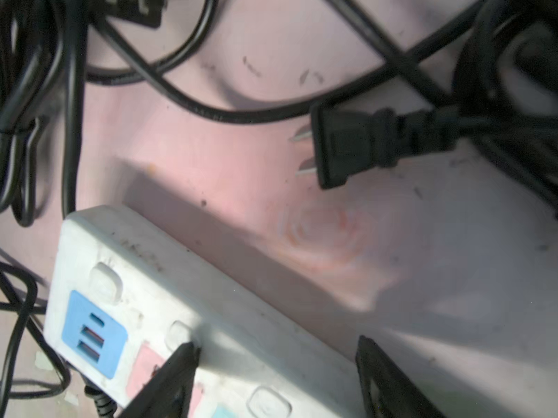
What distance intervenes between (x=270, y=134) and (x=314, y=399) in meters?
0.096

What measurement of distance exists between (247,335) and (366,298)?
0.053 meters

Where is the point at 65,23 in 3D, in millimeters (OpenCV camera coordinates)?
(-82, -66, 88)

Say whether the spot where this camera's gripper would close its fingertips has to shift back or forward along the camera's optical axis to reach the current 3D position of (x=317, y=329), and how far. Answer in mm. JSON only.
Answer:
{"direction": "forward", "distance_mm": 19}

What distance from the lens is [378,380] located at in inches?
2.94

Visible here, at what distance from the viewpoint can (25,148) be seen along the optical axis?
0.119m

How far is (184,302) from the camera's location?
0.089 meters

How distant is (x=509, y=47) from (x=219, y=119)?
0.099 meters

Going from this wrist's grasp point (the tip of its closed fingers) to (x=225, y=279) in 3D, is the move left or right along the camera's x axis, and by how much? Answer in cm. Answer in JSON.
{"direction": "left", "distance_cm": 2.3}

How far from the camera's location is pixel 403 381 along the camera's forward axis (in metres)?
0.070

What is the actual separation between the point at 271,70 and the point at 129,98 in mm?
72

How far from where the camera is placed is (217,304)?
9.4 cm

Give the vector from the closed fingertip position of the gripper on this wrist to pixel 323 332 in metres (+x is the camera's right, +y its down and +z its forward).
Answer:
(0.025, 0.002, 0.019)

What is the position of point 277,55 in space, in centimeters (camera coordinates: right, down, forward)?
(-0.1, -5.6, 9.5)

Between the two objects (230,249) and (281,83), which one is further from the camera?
(230,249)

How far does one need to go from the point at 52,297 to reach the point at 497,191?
186 mm

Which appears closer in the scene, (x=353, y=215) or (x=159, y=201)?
(x=353, y=215)

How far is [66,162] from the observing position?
10.7cm

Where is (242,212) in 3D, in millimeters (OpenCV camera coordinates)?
(-18, 2, 111)

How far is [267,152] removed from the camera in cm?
10.3

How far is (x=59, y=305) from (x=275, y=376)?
3.98 inches

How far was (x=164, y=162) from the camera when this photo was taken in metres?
0.116

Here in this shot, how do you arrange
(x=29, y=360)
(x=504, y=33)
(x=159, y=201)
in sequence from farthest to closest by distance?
(x=29, y=360) → (x=159, y=201) → (x=504, y=33)

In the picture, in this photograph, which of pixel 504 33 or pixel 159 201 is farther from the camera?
pixel 159 201

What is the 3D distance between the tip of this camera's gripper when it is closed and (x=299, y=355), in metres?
0.012

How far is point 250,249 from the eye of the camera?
4.48 inches

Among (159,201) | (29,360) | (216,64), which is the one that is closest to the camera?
(216,64)
